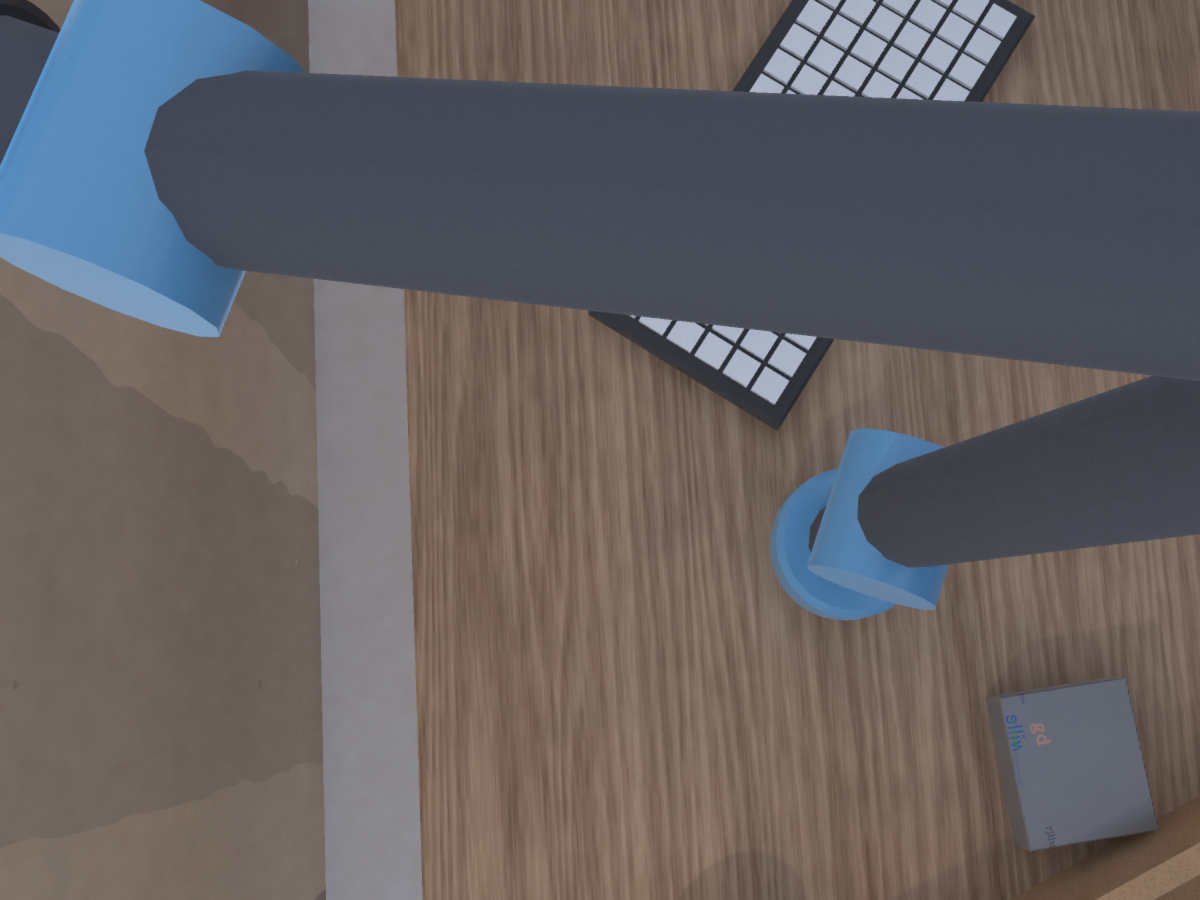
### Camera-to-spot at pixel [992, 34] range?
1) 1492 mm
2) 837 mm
2) 837 mm

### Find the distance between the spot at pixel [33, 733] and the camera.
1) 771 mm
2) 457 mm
1) 771 mm

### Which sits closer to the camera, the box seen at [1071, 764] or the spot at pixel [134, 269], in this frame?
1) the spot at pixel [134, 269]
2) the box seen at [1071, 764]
1) the spot at pixel [134, 269]

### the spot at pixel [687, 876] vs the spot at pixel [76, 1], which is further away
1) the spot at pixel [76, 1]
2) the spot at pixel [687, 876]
2) the spot at pixel [687, 876]

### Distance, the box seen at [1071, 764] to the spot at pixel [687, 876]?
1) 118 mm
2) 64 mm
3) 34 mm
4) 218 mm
4) 218 mm

